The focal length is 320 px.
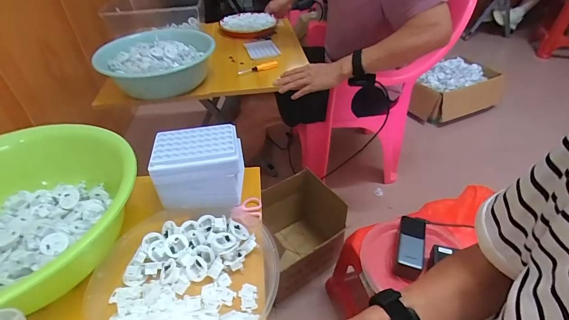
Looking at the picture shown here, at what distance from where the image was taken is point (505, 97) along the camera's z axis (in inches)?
62.15

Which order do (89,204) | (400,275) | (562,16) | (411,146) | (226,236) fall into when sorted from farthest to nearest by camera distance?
(562,16), (411,146), (400,275), (89,204), (226,236)

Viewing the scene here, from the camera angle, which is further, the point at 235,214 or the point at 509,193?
the point at 235,214

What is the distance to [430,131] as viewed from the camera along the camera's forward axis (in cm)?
149.8

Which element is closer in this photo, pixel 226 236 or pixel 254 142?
pixel 226 236

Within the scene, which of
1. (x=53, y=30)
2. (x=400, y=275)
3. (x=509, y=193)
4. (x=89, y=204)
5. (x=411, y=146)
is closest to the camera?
(x=509, y=193)

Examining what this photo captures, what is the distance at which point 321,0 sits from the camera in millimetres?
1341

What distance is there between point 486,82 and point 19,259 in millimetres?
1789

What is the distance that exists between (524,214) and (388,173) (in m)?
1.073

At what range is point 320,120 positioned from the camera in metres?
1.017

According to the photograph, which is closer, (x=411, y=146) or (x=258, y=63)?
(x=258, y=63)

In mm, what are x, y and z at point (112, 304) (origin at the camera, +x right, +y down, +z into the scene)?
(-222, 187, 411)

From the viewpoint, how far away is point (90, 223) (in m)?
0.487

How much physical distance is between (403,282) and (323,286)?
34.3 centimetres

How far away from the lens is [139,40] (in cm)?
83.9

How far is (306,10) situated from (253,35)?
39.2 cm

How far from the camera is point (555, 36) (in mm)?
2102

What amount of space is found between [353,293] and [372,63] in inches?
25.41

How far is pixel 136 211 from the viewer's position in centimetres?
64.4

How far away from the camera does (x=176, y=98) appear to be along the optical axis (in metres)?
0.827

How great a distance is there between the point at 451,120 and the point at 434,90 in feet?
0.577

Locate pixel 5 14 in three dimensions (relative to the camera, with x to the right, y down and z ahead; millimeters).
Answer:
(-751, -390, 853)

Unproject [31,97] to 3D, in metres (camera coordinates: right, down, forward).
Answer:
(-0.758, -0.186, 0.951)
